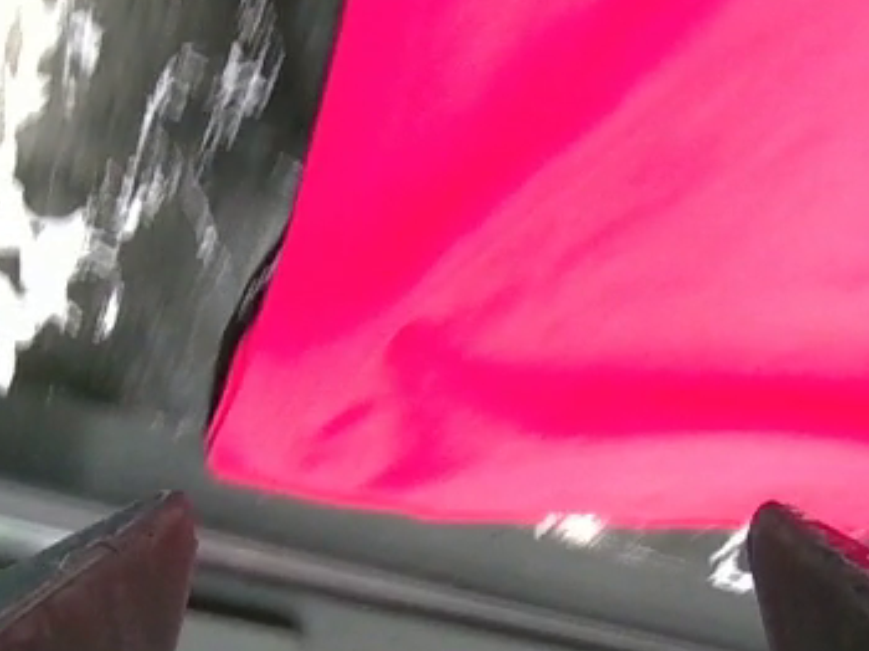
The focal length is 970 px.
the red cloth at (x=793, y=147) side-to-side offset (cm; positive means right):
+9
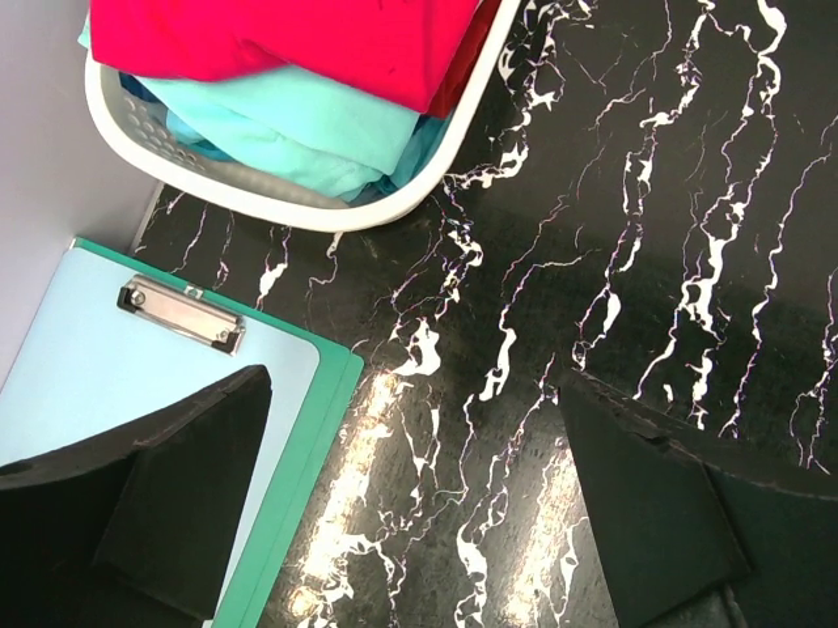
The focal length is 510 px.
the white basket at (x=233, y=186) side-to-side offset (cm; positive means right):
-12
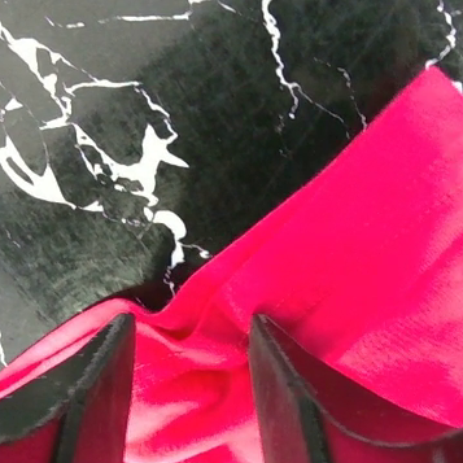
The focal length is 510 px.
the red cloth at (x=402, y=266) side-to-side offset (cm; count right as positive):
+6
